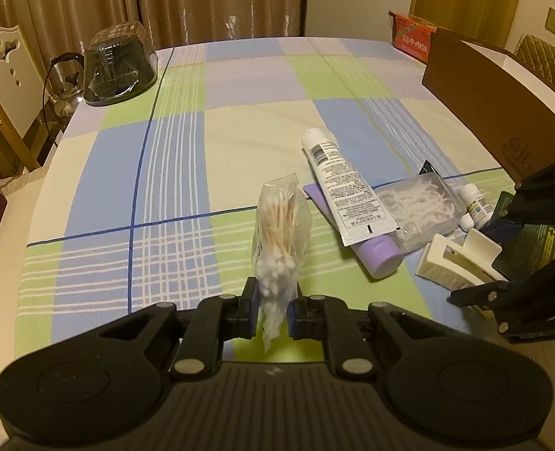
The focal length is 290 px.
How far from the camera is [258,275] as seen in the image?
0.136 metres

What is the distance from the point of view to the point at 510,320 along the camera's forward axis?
4.95 inches

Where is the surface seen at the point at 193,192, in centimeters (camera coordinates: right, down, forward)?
(-7.8, -3.0, 25.8)

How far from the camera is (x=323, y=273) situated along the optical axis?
0.213 m

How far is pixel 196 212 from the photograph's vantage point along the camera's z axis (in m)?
0.243

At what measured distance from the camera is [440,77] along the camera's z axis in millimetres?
381

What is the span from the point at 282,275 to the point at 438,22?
2.860 ft

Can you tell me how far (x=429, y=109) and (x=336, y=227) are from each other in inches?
12.03

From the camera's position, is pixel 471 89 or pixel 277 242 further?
pixel 471 89

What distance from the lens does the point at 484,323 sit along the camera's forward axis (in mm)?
183

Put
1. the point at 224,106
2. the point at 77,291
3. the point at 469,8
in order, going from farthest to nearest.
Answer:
1. the point at 469,8
2. the point at 224,106
3. the point at 77,291

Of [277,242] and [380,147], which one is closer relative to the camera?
[277,242]

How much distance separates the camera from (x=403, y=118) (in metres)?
0.353

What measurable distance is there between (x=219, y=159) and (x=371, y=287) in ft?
0.626

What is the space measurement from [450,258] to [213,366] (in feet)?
0.661

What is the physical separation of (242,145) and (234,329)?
0.236 meters

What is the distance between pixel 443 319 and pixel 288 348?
0.404 ft

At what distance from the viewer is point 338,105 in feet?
1.178

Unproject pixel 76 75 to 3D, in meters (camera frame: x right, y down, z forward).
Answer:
(-0.657, -0.484, 0.671)

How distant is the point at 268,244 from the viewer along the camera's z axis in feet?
0.475

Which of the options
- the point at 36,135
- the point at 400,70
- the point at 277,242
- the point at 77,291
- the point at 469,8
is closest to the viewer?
the point at 277,242

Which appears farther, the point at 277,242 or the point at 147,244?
the point at 147,244

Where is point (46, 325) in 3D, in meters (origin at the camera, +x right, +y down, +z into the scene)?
(-0.188, 0.084, 0.167)
